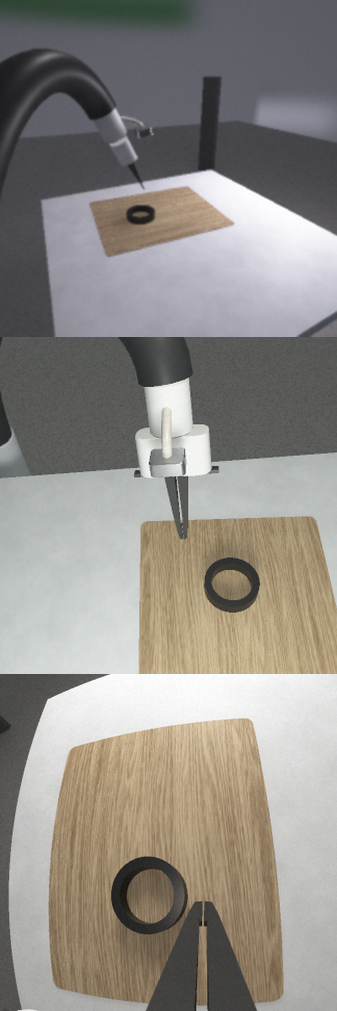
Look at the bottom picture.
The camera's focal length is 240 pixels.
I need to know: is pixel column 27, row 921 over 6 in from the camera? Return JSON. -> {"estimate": true}
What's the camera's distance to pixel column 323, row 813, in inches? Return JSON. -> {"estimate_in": 11.9}
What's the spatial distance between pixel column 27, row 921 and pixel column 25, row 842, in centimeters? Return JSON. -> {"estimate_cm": 14.9}
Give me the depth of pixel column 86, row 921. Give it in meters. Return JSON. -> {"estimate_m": 0.350}
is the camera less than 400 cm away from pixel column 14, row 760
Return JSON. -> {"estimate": true}
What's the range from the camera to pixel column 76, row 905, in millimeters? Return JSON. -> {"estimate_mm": 361}
